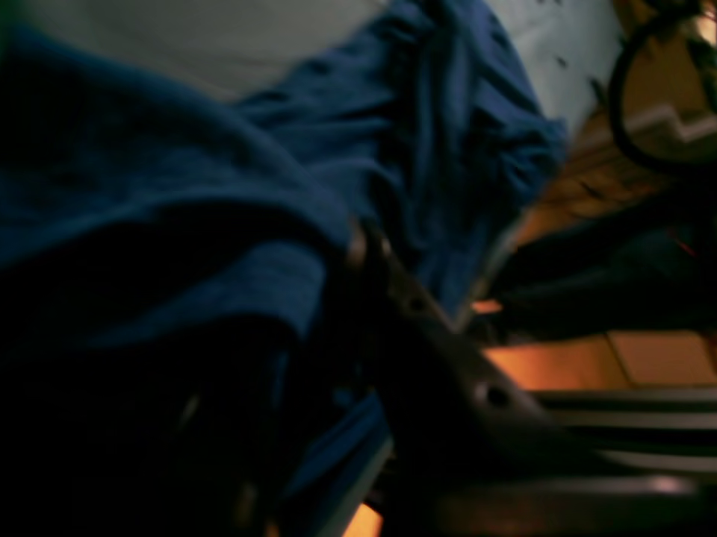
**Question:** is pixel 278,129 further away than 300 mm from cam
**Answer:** no

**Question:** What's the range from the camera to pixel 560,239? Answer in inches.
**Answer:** 37.4 in

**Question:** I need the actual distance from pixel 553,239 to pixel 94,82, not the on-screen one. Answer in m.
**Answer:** 0.991 m

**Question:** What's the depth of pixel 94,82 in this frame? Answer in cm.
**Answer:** 13.1 cm

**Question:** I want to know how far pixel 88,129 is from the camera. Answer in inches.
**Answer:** 5.1 in

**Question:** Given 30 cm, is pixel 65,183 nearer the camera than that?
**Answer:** yes

